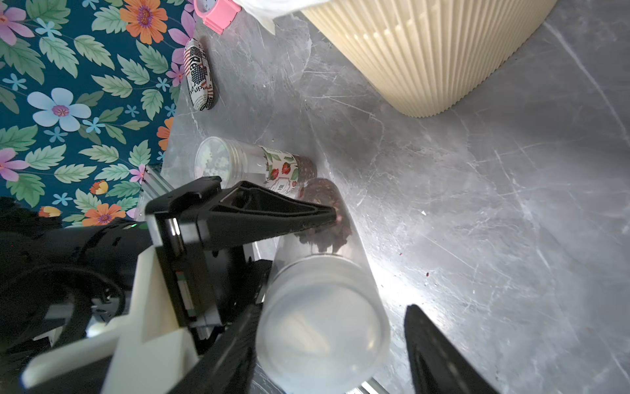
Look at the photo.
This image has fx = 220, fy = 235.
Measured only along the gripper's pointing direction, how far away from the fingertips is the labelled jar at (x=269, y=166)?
19.3 cm along the approach axis.
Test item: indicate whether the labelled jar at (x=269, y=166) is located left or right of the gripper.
Looks like left.
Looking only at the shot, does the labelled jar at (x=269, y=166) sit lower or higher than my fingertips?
In the shot, the labelled jar at (x=269, y=166) appears higher than the fingertips.
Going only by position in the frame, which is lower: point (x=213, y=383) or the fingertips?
In the frame, point (x=213, y=383) appears lower than the fingertips.
